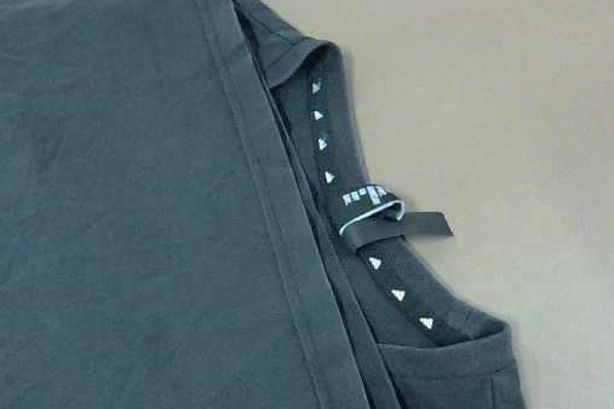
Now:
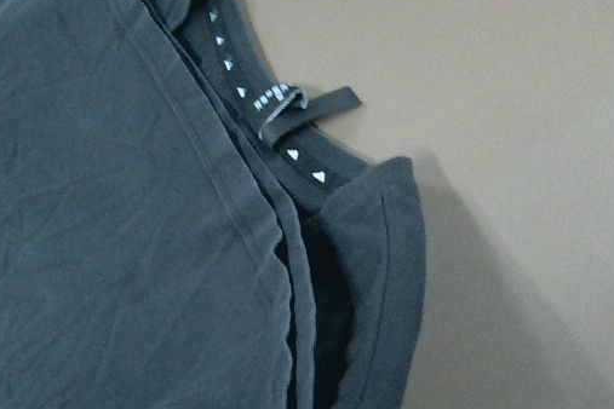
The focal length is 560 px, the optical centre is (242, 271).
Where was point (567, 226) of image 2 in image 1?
out of view
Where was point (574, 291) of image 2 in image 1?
out of view
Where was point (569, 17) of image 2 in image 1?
out of view
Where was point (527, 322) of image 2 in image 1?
out of view
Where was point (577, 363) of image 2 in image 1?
out of view
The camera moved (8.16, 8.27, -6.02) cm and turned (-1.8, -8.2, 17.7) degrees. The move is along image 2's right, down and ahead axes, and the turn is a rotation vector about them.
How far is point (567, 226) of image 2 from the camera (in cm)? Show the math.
Match in image 1: out of view, so can't triangulate
Depth by eye ≈ 24.8 cm
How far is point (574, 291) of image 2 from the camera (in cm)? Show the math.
Match in image 1: out of view, so can't triangulate
Depth by eye ≈ 24.1 cm
